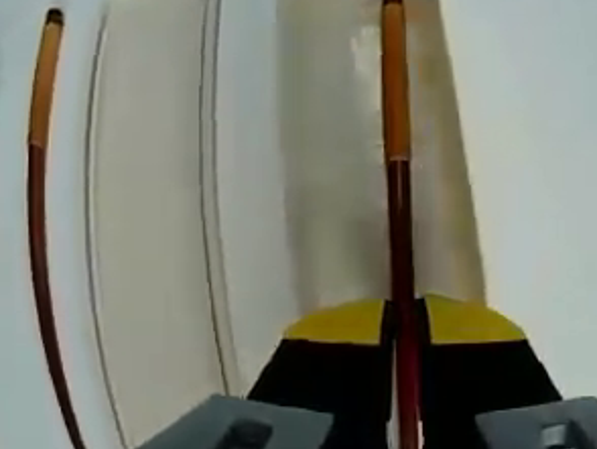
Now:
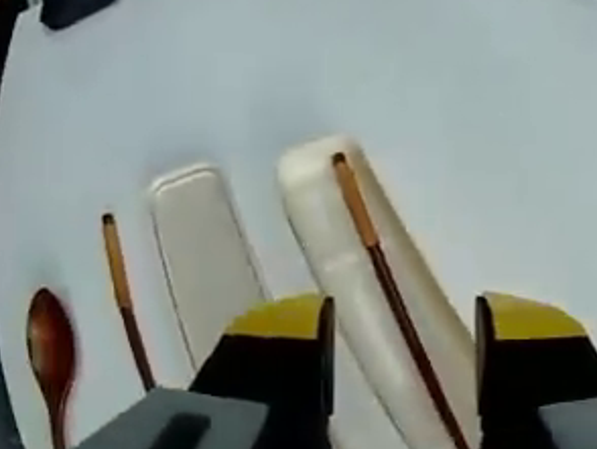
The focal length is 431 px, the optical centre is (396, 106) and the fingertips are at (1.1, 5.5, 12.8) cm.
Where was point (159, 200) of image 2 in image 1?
out of view
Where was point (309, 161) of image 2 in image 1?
out of view
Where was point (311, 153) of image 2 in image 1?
out of view
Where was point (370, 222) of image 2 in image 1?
[406, 99]
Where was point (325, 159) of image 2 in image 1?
out of view
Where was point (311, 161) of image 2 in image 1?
out of view
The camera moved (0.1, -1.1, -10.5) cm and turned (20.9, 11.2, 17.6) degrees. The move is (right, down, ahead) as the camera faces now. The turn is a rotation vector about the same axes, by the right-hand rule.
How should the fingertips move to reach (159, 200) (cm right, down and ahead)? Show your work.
Same point in image 1: out of view, so can't triangulate
Depth ~ 23.5 cm
Right of the camera ~ -14.8 cm
Down from the camera ~ 5.9 cm
From the fingertips = (right, down, depth) - fingertips = (-14.8, 5.9, 23.5) - (1.1, 5.5, 12.8) = (-15.9, 0.4, 10.7) cm
Would closing now pinch that exact spot? no
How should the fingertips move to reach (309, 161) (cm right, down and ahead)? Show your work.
Same point in image 1: out of view, so can't triangulate
Depth ~ 24.5 cm
Right of the camera = (x - centre x) * depth / focal length = (309 - 396) * 24.5 / 431 = -4.9 cm
Down from the camera = (y - centre y) * depth / focal length = (161 - 106) * 24.5 / 431 = 3.1 cm
From the fingertips = (right, down, depth) - fingertips = (-4.9, 3.1, 24.5) - (1.1, 5.5, 12.8) = (-6.0, -2.4, 11.7) cm
Would closing now pinch that exact spot? no
